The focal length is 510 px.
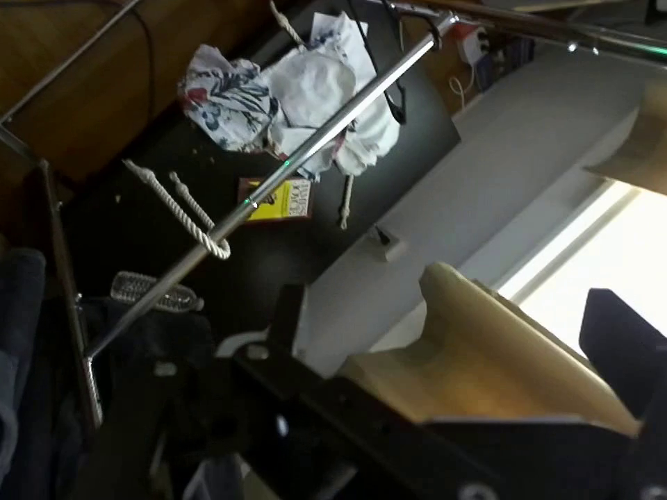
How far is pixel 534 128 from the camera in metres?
1.638

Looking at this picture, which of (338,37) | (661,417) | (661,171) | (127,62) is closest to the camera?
(661,417)

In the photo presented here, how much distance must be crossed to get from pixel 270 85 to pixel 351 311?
763 millimetres

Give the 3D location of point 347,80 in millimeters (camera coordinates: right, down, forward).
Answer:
(29, -354, 1061)

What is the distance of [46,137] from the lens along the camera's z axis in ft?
4.289

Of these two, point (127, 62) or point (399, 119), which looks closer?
point (399, 119)

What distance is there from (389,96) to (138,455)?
1079 mm

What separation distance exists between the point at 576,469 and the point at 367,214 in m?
1.272

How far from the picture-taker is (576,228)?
1262 millimetres

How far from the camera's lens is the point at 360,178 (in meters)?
1.275

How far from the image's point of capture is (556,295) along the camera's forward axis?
1.186m

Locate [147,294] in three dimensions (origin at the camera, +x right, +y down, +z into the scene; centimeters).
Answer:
(-24.2, 5.8, 67.1)

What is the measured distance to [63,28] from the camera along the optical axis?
1220 mm

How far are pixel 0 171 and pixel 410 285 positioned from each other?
1113mm

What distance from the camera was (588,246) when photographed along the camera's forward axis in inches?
48.33

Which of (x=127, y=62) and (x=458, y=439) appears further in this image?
(x=127, y=62)

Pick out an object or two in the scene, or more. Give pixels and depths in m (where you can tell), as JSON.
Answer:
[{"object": "floral cloth bag", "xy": [309, 89], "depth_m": 1.047}, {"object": "bottle", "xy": [178, 299]}, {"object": "black bench", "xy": [276, 257], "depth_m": 1.270}, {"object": "white rope", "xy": [178, 211]}]

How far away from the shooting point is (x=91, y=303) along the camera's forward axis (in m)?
1.035
